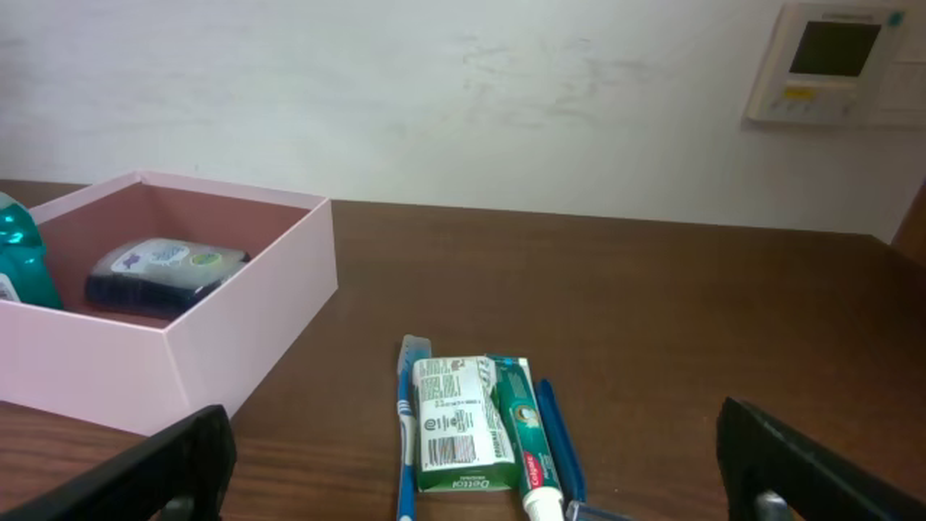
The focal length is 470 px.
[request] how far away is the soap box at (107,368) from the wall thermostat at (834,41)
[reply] 73.0 cm
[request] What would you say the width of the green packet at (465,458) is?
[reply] 4.9 cm
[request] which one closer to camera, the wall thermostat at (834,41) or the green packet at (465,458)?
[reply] the green packet
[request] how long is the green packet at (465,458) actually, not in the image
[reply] 8.3 cm
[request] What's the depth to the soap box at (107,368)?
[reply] 25.8 cm
